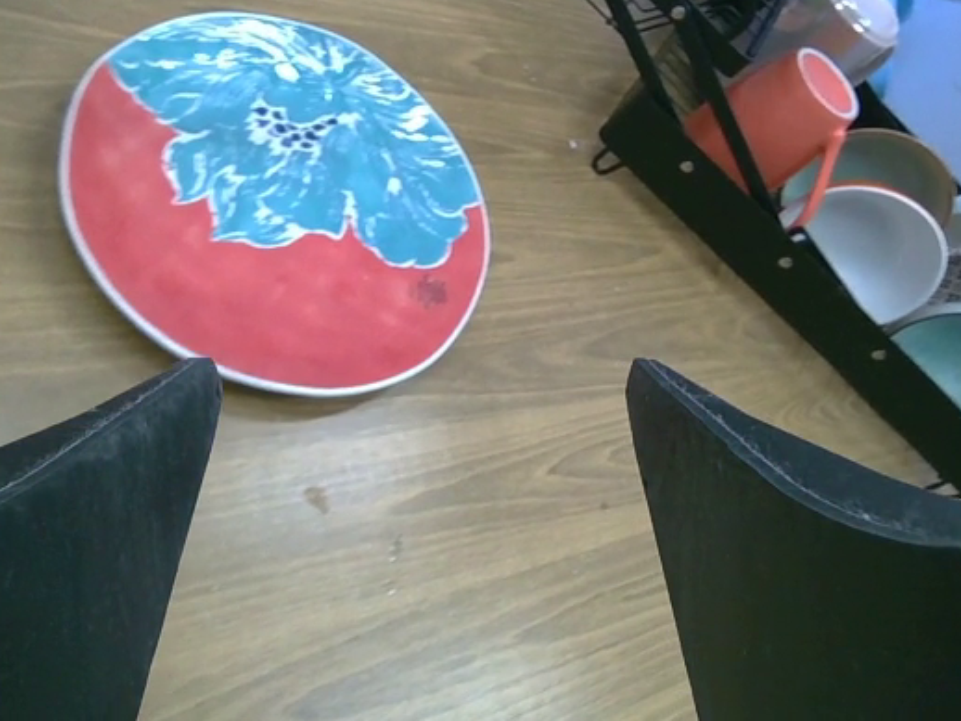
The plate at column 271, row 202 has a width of 8.3 inches.
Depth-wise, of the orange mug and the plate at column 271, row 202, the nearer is the plate.
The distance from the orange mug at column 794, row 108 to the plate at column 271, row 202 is 13.2 inches.
